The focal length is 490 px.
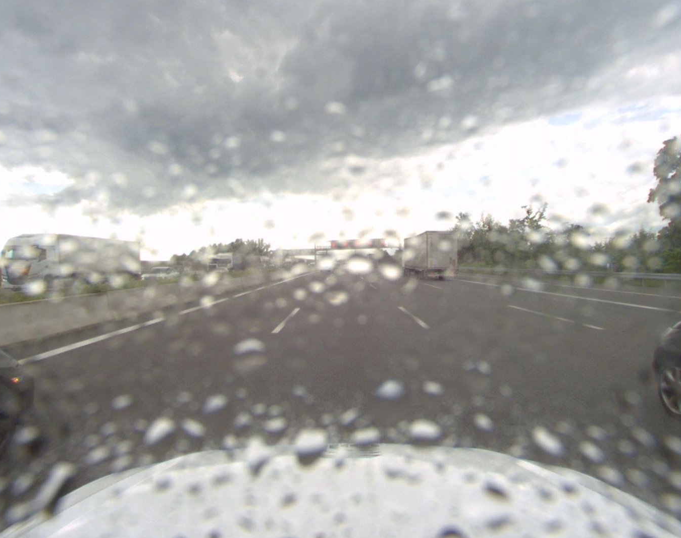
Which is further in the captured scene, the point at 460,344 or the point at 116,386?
the point at 460,344

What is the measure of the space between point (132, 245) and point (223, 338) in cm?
4034

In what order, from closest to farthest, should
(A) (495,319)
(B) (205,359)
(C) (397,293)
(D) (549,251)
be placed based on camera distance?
(B) (205,359)
(A) (495,319)
(C) (397,293)
(D) (549,251)

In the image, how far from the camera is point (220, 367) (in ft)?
24.0

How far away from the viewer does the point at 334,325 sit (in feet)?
39.7

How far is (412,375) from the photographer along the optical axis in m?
6.69

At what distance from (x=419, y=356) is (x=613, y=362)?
9.37 ft

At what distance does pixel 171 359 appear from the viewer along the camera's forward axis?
8.01m

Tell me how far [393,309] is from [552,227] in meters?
53.9

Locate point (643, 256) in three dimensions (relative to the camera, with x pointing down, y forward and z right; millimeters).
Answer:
(-919, 35311, 21571)

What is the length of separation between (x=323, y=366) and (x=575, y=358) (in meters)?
3.92

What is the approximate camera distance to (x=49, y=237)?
33736mm

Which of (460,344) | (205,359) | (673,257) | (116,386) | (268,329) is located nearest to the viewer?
(116,386)

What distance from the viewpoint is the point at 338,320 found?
1310 centimetres

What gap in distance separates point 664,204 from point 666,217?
3500 millimetres

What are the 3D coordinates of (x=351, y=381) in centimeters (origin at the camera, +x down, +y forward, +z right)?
(141, 626, 12)

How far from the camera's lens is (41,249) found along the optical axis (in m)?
32.7

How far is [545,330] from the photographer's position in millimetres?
10815

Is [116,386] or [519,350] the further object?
[519,350]

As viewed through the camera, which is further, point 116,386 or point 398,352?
point 398,352

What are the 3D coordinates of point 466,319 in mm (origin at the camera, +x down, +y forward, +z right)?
(1319, 12943, 3262)

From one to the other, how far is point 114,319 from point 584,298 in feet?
54.6

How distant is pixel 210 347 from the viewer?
904 centimetres
